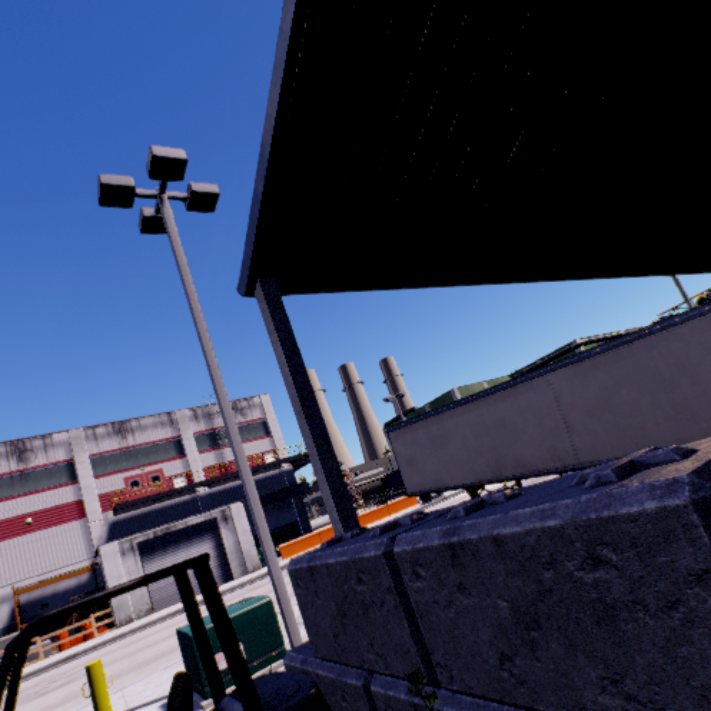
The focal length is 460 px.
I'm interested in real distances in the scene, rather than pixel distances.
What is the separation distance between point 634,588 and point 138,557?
32223 millimetres

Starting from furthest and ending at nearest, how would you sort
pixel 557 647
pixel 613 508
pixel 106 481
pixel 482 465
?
1. pixel 106 481
2. pixel 482 465
3. pixel 557 647
4. pixel 613 508

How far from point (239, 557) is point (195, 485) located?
26.0ft

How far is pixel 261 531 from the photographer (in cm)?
828

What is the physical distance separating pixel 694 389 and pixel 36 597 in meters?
39.5

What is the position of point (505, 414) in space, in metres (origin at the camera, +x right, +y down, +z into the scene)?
(4.43, 1.78, 13.22)

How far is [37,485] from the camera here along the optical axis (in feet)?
111

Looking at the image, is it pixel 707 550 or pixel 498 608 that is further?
pixel 498 608

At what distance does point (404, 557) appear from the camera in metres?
2.80

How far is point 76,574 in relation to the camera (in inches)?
1213

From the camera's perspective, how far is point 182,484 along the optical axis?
126ft

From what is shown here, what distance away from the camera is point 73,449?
3573 cm

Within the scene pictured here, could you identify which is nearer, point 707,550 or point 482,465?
point 707,550

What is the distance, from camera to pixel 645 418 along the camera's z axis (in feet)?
33.0

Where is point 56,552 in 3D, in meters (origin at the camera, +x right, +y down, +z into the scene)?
(-21.51, 14.36, 32.44)

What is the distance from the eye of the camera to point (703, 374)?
9.09m

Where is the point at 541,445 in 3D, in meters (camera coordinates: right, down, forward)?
(5.15, 2.54, 12.33)

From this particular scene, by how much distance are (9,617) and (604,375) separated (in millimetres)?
38624

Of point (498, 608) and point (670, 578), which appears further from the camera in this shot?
point (498, 608)

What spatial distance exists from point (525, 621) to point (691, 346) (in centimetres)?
950

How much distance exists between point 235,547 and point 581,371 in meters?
27.1

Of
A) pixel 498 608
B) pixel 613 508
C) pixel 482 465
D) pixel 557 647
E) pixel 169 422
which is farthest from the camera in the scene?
pixel 169 422

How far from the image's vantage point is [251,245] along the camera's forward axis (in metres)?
6.21
